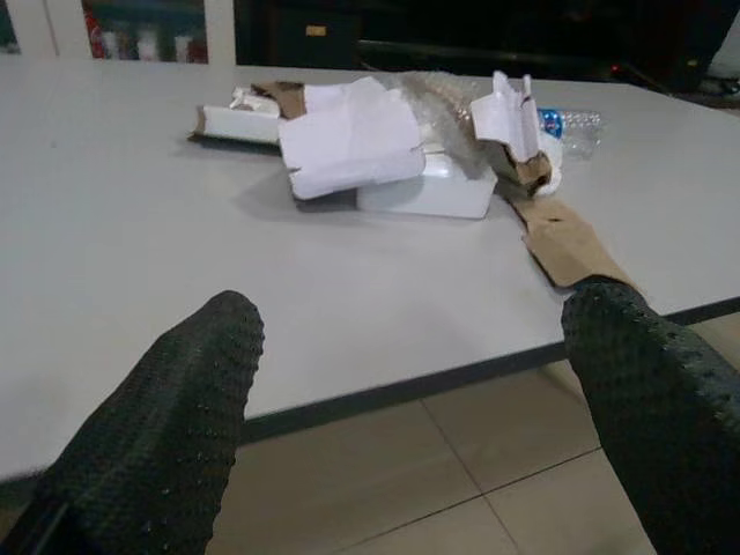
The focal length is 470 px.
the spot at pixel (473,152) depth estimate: 13.6 inches
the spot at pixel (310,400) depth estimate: 7.3 inches
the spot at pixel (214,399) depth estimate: 2.9 inches
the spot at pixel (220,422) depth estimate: 3.0 inches
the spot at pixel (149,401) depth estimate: 2.4 inches
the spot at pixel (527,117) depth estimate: 14.1 inches
